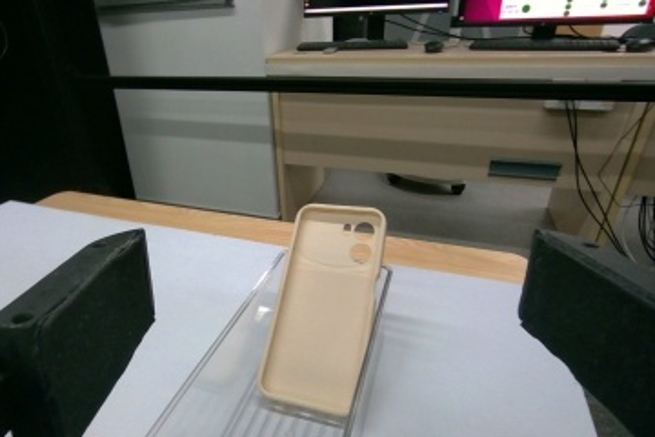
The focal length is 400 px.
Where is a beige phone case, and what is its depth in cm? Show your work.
Location: (324, 306)
Opposite edges: (302, 405), (349, 209)
Span in the image = √((349 − 302)² + (405 − 209)²) = 202 px
Physical span ≈ 16.7 cm
Distance = focal length × physical span / span in the image = 400 × 16.7 / 202 = 33.1 cm
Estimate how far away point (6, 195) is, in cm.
144.0
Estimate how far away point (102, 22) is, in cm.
159.4
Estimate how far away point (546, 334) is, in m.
0.085
